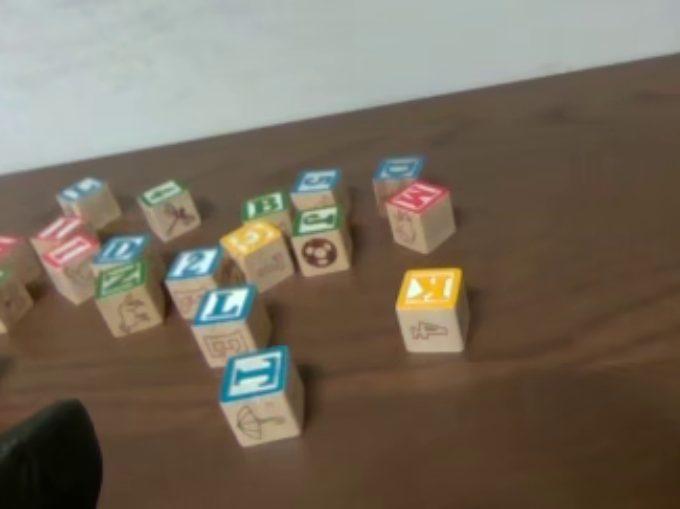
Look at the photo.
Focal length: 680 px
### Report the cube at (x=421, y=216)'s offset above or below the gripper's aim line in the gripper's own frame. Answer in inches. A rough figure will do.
Down 4 in.

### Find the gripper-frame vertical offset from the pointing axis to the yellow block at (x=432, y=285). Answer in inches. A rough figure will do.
Down 4 in.

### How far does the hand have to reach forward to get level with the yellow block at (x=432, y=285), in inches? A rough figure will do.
Roughly 9 in.

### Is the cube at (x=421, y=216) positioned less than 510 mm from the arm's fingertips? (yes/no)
Yes.

